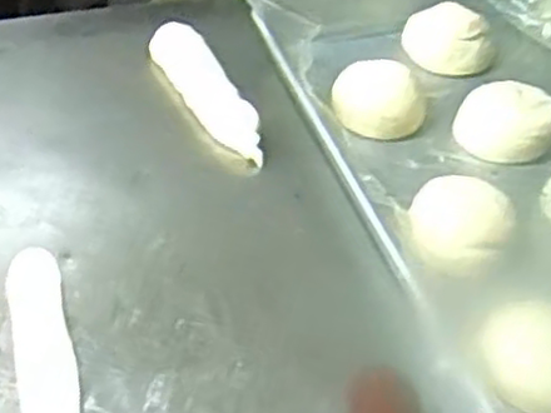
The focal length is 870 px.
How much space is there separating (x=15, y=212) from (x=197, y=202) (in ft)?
0.467

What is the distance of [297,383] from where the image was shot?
545 mm

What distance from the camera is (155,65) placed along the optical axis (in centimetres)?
78.7

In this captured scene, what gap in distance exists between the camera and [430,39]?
0.817m

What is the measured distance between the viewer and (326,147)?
0.636 meters

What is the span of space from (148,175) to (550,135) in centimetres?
31.5

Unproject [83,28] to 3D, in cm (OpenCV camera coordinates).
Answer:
(-18.8, -17.5, 83.6)

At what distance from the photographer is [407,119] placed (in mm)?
713

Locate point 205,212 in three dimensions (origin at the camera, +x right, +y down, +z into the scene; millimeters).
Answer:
(-55, 4, 681)

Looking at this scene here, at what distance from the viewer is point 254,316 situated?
1.968 feet

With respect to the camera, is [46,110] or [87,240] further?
[46,110]

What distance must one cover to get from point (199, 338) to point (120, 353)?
0.175 ft

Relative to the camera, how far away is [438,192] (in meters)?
0.642

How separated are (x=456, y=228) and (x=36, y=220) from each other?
0.995 ft

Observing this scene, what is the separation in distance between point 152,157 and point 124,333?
0.607 feet

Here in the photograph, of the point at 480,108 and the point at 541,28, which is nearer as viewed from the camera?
the point at 480,108

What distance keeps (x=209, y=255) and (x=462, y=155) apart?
0.214 metres

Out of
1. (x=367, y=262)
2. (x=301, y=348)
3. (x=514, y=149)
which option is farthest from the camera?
(x=514, y=149)

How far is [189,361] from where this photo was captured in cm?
55.9

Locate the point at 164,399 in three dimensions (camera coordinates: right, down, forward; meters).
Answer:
(-0.069, 0.119, 0.536)

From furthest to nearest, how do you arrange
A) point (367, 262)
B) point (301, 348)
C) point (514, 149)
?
point (514, 149) → point (367, 262) → point (301, 348)

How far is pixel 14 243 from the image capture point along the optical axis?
0.627 meters

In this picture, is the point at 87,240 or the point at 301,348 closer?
the point at 301,348
